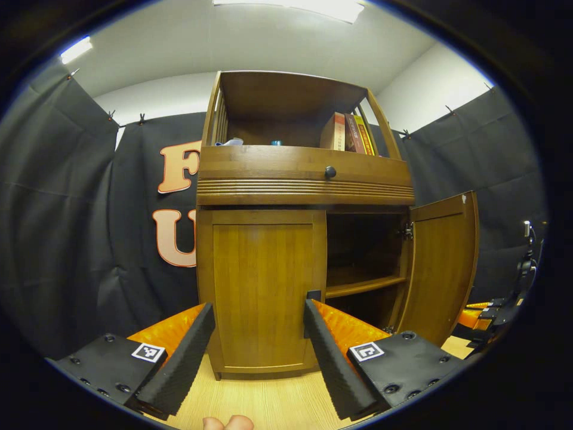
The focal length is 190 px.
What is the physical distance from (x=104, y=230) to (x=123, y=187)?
0.278 m

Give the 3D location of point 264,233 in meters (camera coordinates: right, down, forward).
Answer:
(-0.044, 0.042, 0.379)

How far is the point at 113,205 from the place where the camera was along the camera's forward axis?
65.8cm

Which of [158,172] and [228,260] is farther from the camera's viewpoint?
[158,172]

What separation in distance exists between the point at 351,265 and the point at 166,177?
3.192 ft

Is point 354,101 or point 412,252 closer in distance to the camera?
point 412,252

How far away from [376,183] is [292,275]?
12.53 inches

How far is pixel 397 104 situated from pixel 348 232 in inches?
88.93

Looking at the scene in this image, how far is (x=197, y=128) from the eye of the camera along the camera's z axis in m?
0.896

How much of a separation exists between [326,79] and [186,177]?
805 millimetres

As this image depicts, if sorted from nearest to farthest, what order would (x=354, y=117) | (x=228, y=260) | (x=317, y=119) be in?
(x=228, y=260)
(x=354, y=117)
(x=317, y=119)

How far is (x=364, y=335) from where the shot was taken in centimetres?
8.7

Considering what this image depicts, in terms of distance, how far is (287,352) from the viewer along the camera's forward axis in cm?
35.7

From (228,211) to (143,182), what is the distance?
77.1cm

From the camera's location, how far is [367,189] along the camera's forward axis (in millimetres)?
424

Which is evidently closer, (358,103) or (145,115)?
(358,103)

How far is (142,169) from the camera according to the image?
2.572ft

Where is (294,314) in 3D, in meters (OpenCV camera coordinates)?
(0.026, 0.251, 0.375)

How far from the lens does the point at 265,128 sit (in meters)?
0.843

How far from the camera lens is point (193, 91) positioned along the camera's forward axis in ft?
3.378

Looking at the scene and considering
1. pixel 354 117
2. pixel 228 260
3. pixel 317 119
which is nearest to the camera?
pixel 228 260

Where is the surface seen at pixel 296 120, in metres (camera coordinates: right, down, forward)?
(0.067, -0.540, 0.858)

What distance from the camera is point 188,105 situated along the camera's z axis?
976 millimetres
